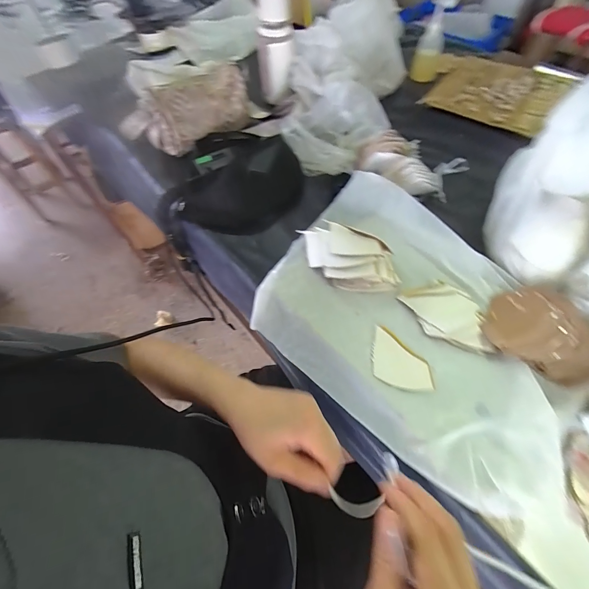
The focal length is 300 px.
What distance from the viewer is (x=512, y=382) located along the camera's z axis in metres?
0.380

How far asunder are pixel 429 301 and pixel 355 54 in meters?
0.663

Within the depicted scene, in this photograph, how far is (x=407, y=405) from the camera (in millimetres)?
379

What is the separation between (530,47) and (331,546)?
8.159 ft

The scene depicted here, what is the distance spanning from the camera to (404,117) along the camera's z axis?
0.795 m

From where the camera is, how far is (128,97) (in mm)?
780

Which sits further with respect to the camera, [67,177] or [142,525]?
[67,177]

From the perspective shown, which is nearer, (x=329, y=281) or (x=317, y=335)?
(x=317, y=335)

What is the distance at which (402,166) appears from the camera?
590mm

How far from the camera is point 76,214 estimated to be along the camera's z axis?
1.699 m

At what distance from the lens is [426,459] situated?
0.350 meters

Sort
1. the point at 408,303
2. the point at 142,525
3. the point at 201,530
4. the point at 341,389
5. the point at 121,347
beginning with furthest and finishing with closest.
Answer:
the point at 408,303 > the point at 341,389 > the point at 121,347 > the point at 201,530 > the point at 142,525

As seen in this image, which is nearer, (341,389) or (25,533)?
(25,533)

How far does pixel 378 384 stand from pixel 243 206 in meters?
0.394

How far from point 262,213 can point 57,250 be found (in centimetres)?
148.8

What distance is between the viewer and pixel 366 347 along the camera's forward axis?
1.378 feet

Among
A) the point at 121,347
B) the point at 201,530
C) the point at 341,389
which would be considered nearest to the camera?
the point at 201,530

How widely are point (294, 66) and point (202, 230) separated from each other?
51.3 cm

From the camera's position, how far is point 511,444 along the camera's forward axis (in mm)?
342

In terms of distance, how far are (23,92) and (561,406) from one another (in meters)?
1.417

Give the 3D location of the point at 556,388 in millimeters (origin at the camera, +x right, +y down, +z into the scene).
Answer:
(334, 119, 385)

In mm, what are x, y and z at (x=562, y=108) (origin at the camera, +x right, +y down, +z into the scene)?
(349, -243, 393)

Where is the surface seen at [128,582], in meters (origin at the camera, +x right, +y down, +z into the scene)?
(-0.096, 0.167, 0.175)
